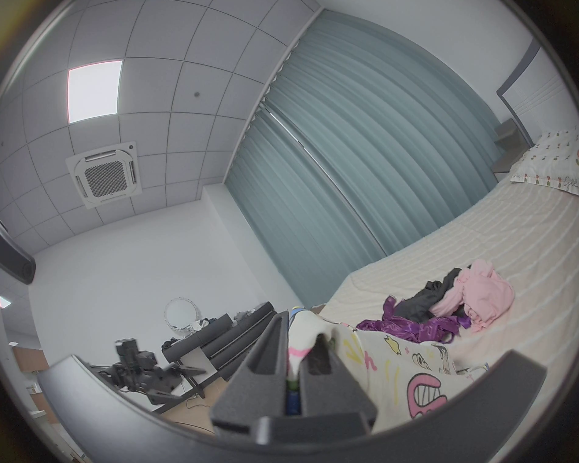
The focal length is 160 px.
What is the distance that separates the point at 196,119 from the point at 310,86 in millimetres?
1450

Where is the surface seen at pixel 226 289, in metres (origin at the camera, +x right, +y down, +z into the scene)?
(-1.044, 0.952, 2.407)

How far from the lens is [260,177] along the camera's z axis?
229.8cm

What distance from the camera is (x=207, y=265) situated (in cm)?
243.7

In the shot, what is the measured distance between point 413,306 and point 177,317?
2.579m

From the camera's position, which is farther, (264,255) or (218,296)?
(264,255)

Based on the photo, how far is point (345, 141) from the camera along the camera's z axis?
4.579 feet

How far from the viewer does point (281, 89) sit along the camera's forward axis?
5.302 feet

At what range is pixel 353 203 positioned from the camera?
60.83 inches

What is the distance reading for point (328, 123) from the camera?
4.719 feet

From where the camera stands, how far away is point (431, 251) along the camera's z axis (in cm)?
72.9

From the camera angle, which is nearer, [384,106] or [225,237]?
[384,106]

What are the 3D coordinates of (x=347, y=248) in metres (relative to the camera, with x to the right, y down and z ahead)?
(0.657, 0.190, 1.727)

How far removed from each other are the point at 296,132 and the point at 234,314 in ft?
8.949

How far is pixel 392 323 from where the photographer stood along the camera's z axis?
410mm

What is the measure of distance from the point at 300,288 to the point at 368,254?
52.09 inches

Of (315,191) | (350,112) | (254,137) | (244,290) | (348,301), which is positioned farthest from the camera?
(244,290)

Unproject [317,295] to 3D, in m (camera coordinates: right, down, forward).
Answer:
(0.420, 0.965, 2.275)

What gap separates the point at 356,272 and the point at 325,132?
146.1 centimetres

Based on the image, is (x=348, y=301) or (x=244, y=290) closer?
(x=348, y=301)

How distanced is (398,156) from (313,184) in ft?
3.058

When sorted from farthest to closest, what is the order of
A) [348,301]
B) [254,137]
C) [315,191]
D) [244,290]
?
1. [244,290]
2. [254,137]
3. [315,191]
4. [348,301]

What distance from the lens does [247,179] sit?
2.526 meters
